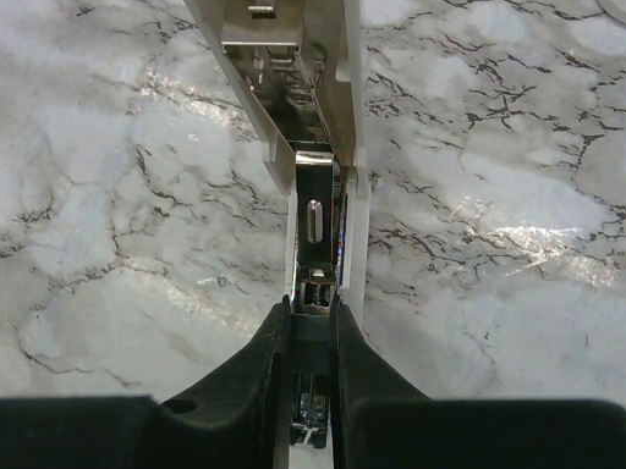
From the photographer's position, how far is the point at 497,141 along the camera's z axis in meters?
0.173

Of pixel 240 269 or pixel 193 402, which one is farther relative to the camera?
pixel 240 269

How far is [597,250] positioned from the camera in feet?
0.554

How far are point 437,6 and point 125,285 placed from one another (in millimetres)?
161

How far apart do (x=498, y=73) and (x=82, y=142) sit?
0.163 m

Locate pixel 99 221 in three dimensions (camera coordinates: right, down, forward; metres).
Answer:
(-0.086, -0.005, 0.197)

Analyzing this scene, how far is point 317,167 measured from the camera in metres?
0.135

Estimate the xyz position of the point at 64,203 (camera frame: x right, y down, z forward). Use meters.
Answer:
(-0.101, -0.013, 0.199)

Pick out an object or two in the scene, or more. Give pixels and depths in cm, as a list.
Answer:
- stapler [294, 69]: 8.8 cm

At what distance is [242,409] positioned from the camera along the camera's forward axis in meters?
0.073

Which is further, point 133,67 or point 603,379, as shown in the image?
point 133,67

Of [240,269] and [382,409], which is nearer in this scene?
[382,409]

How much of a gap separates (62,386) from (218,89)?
139mm

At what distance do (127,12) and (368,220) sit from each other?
0.414 feet

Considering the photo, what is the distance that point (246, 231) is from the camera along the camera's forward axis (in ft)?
0.618

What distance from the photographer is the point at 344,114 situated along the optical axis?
11.2 centimetres

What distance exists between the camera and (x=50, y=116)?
0.654 ft

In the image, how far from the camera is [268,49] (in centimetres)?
8.2
